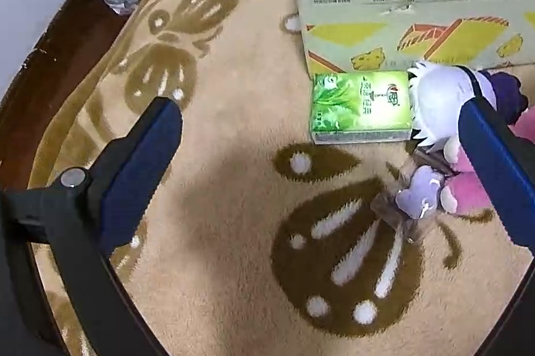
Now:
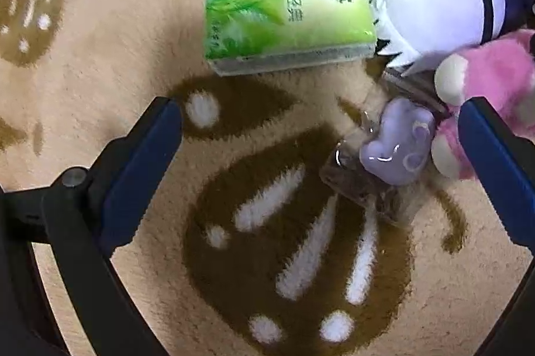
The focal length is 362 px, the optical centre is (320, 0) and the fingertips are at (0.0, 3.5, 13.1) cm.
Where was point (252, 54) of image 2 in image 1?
[339, 131]
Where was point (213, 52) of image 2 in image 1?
[316, 128]
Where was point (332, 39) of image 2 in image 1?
[387, 126]
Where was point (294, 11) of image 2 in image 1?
[366, 109]
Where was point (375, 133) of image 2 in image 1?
[407, 185]
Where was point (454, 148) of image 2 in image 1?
[454, 193]
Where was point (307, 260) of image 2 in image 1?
[354, 259]
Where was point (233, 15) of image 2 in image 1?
[330, 107]
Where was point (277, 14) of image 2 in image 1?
[356, 109]
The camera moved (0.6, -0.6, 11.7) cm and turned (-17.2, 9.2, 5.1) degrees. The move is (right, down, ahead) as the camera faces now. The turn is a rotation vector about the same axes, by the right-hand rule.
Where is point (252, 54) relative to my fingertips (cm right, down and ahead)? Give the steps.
Match in image 1: (339, 131)
Lens distortion: too large to triangulate
Estimated depth ≈ 14.9 cm
Right of the camera = (x - centre x) · depth / focal length = (252 - 320) · 14.9 / 362 = -2.8 cm
Down from the camera = (y - centre y) · depth / focal length = (54 - 0) · 14.9 / 362 = 2.2 cm
From the fingertips = (right, down, depth) - fingertips = (-2.8, 2.2, 14.9) - (0.0, 3.5, 13.1) = (-2.8, -1.3, 1.8) cm
Between the fingers? no
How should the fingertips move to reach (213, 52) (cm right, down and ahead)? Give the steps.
Match in image 1: (316, 128)
Lens distortion: too large to triangulate
Estimated depth ≈ 14.8 cm
Right of the camera ≈ -4.6 cm
Down from the camera ≈ 2.2 cm
From the fingertips = (right, down, depth) - fingertips = (-4.6, 2.2, 14.8) - (0.0, 3.5, 13.1) = (-4.6, -1.3, 1.7) cm
Between the fingers? no
